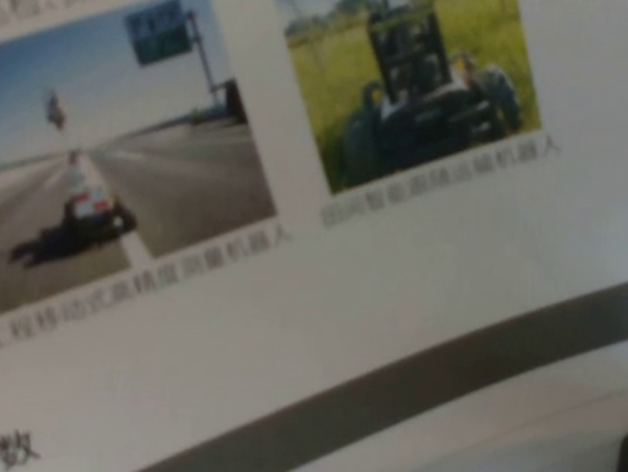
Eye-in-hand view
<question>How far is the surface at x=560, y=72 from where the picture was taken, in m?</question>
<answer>around 0.118 meters</answer>
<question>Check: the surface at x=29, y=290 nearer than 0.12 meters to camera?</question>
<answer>yes</answer>
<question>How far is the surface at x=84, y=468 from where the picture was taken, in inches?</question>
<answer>around 3.9 inches</answer>
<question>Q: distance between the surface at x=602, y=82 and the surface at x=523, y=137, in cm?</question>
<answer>around 1.3 centimeters</answer>
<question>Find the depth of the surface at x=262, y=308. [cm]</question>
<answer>around 10.8 centimeters</answer>
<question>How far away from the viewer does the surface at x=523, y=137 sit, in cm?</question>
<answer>around 11.8 centimeters</answer>
